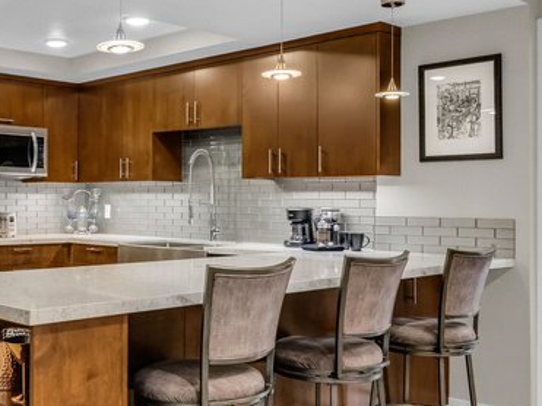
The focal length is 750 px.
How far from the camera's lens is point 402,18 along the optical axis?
442cm

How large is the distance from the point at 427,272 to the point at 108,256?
9.73 feet

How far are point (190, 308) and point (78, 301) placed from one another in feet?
2.50

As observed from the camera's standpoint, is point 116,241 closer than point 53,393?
No

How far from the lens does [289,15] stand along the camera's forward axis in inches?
169

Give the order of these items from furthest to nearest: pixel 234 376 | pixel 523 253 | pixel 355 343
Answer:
pixel 523 253 > pixel 355 343 > pixel 234 376

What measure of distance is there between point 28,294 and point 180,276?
684 millimetres

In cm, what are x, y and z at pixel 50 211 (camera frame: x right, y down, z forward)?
(-205, 7, 675)

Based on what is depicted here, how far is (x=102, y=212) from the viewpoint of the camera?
6.96 meters

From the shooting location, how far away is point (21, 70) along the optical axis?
19.6ft

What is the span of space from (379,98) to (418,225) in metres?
0.79

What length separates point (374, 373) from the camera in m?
2.95

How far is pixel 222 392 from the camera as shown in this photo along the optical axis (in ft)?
7.68

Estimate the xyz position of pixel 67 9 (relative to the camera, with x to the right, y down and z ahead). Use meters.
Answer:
(-1.27, -1.20, 4.54)

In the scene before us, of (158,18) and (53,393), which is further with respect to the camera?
(158,18)

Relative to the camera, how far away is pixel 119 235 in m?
6.56

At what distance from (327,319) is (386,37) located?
1930mm

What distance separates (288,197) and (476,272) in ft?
7.04

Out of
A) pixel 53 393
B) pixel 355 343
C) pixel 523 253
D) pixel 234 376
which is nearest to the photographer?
pixel 53 393

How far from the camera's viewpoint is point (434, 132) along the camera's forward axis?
178 inches

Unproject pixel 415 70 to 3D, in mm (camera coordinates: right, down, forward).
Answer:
(807, -768, 4604)

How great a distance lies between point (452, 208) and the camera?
14.7 feet

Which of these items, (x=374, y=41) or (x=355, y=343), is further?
(x=374, y=41)
